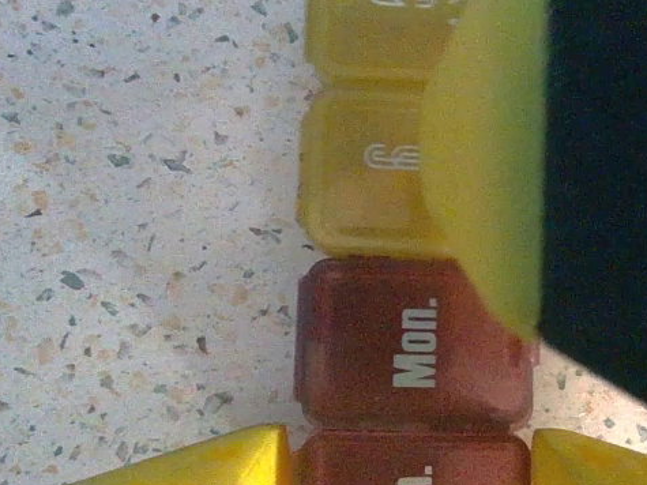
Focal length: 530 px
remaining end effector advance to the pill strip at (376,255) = 0.011 m
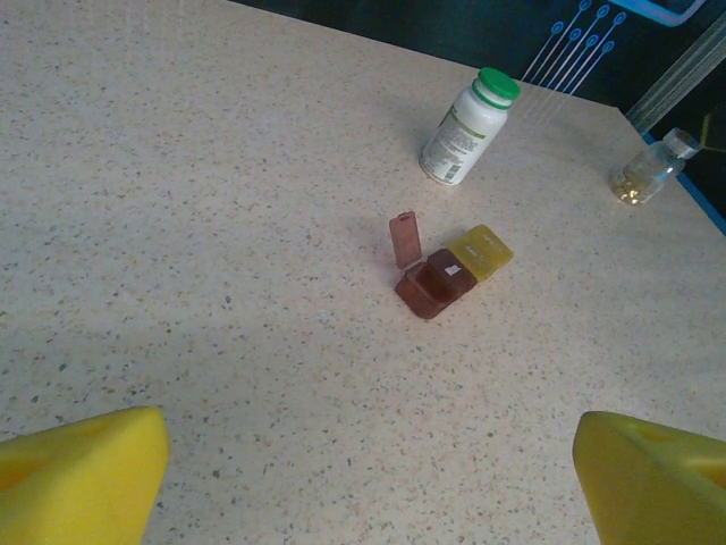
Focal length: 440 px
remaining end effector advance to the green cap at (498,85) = 0.340 m
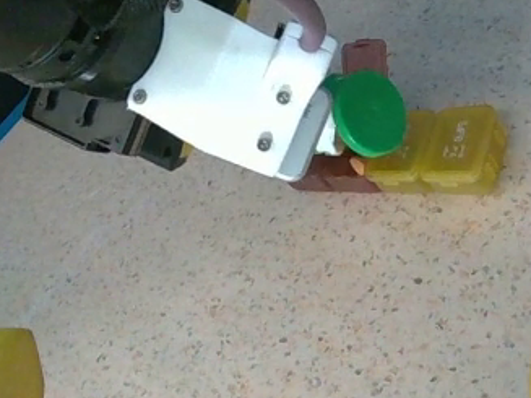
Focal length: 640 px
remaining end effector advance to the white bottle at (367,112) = 0.165 m
